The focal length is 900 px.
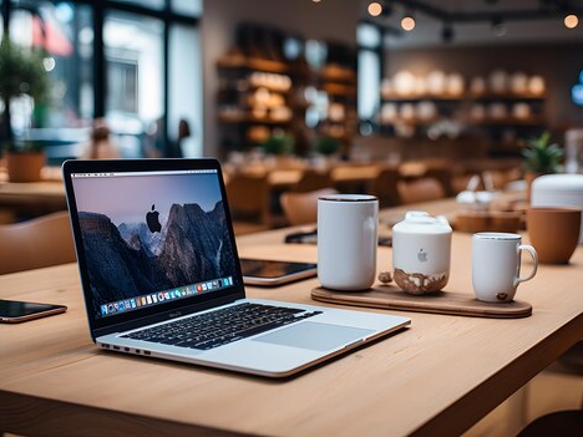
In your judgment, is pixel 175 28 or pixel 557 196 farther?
pixel 175 28

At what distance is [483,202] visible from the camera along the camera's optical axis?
2.48 m

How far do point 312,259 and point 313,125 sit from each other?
12064 mm

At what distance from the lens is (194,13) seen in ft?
35.9

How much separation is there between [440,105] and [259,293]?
16325 mm

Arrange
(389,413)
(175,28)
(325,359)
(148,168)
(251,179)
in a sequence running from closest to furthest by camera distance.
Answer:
(389,413) < (325,359) < (148,168) < (251,179) < (175,28)

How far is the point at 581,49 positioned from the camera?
16344 mm

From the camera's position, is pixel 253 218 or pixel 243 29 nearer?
pixel 253 218

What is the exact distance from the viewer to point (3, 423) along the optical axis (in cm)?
96

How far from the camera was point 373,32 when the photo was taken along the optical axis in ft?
58.0

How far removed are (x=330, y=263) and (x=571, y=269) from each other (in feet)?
2.09

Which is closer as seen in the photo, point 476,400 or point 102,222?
point 476,400

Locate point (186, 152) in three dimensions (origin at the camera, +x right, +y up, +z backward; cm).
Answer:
(-129, 81, -1105)

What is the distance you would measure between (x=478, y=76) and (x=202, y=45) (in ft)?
26.1

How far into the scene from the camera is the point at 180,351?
1061mm

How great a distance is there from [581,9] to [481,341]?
42.4ft

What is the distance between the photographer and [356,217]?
1435mm

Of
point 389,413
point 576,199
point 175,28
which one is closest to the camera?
point 389,413

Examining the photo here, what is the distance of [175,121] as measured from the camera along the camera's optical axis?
10925mm

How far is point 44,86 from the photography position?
4.83 meters

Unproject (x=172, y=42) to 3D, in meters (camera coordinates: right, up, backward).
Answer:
(-1.44, 2.12, -10.89)

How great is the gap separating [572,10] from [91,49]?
6.10m

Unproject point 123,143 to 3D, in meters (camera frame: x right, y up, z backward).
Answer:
(-1.88, 0.84, -10.13)
